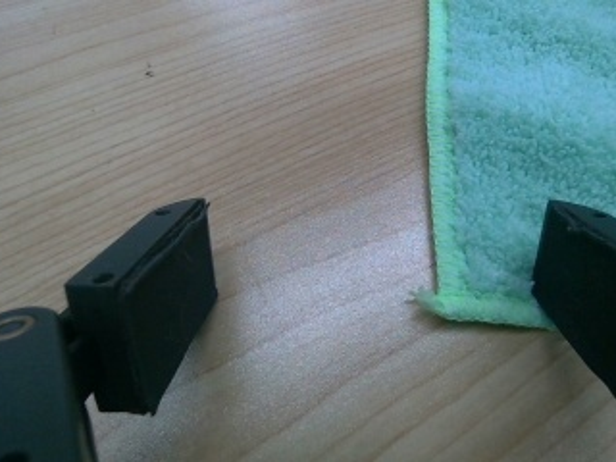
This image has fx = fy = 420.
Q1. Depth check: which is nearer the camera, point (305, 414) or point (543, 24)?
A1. point (305, 414)

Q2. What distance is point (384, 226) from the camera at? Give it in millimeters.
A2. 109

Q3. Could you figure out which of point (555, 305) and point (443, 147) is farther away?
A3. point (443, 147)

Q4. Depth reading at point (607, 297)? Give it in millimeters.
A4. 66

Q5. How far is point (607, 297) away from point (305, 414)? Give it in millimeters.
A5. 64

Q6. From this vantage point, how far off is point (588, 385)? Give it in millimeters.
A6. 88

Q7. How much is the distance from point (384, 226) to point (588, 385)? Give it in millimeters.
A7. 60

